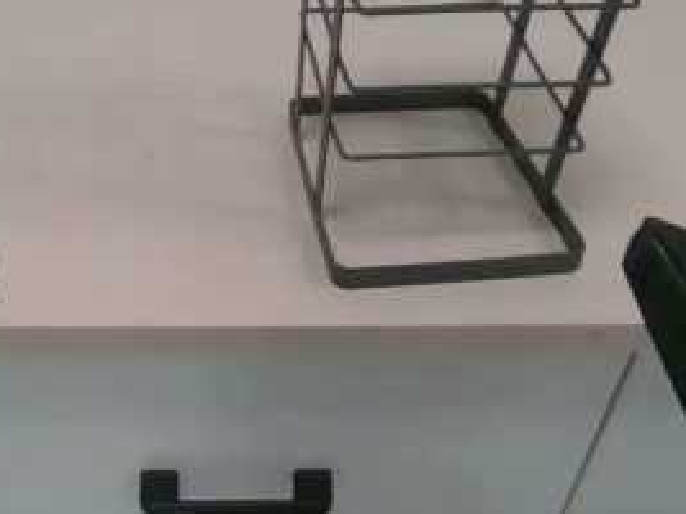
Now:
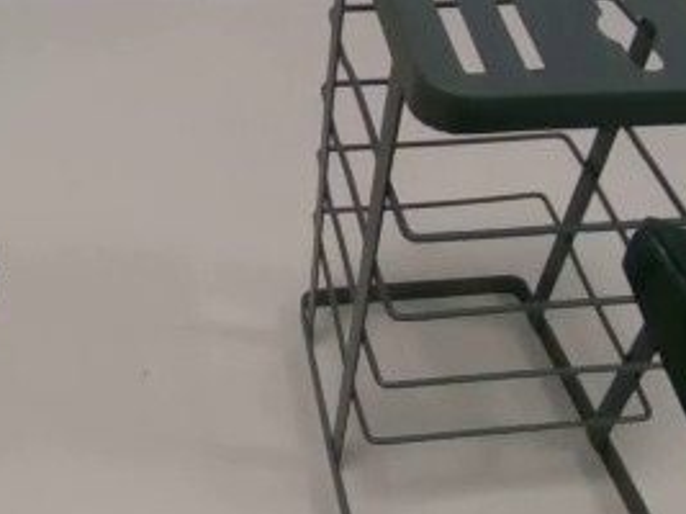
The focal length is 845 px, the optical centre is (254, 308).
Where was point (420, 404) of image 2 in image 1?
[390, 179]
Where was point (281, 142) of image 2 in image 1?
[271, 6]
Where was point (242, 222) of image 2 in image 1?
[236, 59]
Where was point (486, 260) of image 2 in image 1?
[451, 74]
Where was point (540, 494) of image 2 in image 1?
[493, 237]
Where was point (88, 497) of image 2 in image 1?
[100, 236]
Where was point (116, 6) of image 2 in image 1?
out of view
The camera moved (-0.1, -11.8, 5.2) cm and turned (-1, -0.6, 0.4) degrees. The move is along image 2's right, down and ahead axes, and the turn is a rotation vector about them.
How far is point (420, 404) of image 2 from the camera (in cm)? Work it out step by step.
In image 1: (390, 179)
Lens distortion: small
With the camera's turn undone = (390, 179) rotated by (1, 0.6, -0.4) degrees = (399, 163)
Shift in y = 163 - 404 = -241 px
Pixels from centre = 163 - 308 = -145 px
Depth = (focal length * move down - pixels from centre * move ahead) / shift = (845 * (-11.8) - (-145) * 5.2) / (-241) = (-9971 - (-754)) / (-241) = -9217 / (-241) = 38.2 cm
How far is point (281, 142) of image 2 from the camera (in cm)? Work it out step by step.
In image 1: (271, 6)
Lens distortion: small
With the camera's turn undone = (271, 6) rotated by (1, 0.6, -0.4) degrees = (278, -11)
Shift in y = -11 - 142 = -153 px
Pixels from centre = -11 - 308 = -319 px
Depth = (focal length * move down - pixels from centre * move ahead) / shift = (845 * (-11.8) - (-319) * 5.2) / (-153) = (-9971 - (-1658.8)) / (-153) = -8312.2 / (-153) = 54.3 cm
